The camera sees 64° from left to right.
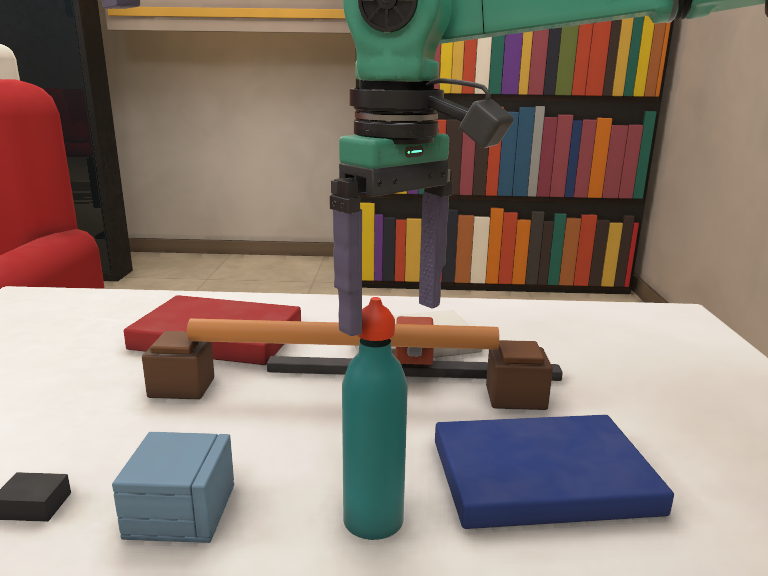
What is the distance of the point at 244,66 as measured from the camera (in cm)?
356.2

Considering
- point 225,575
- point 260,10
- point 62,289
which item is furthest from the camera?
point 260,10

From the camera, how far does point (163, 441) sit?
22.51 inches

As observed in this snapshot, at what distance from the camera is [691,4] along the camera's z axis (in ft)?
1.384

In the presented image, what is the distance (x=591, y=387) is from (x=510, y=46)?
2480mm

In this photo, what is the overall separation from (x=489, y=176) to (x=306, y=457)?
2.647 metres

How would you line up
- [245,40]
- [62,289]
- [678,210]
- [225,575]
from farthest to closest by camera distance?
[245,40], [678,210], [62,289], [225,575]

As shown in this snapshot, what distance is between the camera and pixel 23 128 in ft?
4.495

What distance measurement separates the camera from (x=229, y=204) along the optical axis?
3.842 metres

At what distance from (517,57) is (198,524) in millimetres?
2842

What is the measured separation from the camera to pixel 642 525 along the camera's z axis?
1.839ft

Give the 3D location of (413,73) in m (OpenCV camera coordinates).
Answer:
(0.020, -0.147, 0.417)

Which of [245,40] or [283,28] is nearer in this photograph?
[283,28]

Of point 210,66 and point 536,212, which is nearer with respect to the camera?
point 536,212

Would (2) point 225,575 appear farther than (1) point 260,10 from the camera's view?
No

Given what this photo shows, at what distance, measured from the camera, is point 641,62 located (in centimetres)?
290.6

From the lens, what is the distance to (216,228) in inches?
153.46

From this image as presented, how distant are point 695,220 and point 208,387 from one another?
8.338 feet

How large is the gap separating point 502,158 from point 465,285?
2.319 feet

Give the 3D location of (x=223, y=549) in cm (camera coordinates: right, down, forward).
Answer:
(-13.8, 22.5, 52.5)

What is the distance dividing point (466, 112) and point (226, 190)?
3.594m

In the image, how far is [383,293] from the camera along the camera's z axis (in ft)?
10.768

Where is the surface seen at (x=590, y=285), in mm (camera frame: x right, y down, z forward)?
(1115, -14, 3289)
